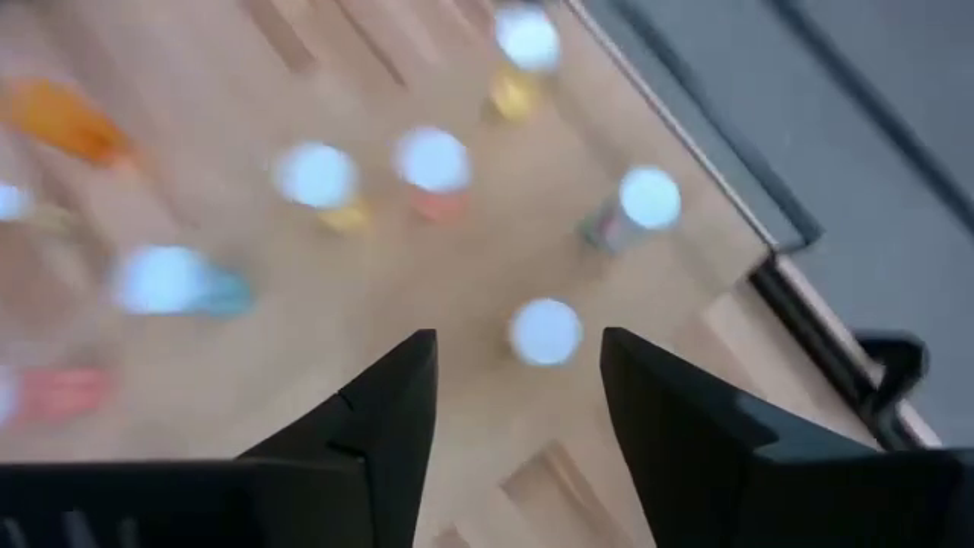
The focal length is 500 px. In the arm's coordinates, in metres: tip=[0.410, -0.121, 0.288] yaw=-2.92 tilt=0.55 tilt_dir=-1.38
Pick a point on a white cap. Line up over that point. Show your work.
White cap: at (545, 326)
Where the gripper would land: (499, 360)
Gap right in the picture ≈ 0.015 m
Gap up in the picture ≈ 0.014 m
Picture right, in the arm's axes = (cos(yaw), sin(yaw)) = (cos(-2.92), sin(-2.92)) = (-0.976, -0.220)
Picture up, in the arm's axes = (-sin(yaw), cos(yaw)) = (0.220, -0.976)
Move = gap right × picture right + gap up × picture up = 0.015 × (-0.976, -0.220) + 0.014 × (0.220, -0.976) = (-0.012, -0.017) m
New position = tip + move = (0.410, -0.121) + (-0.012, -0.017) = (0.398, -0.138) m
Length of the move = √((-0.012)² + (-0.017)²) = 0.021 m
Lined up before the move (within 0.02 m)? 0.021 ≥ 0.02, so no
